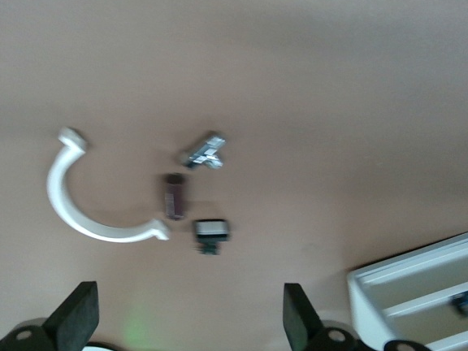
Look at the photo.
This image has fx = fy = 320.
[INFO] fingertips to the white curved clip (cm): 28.0
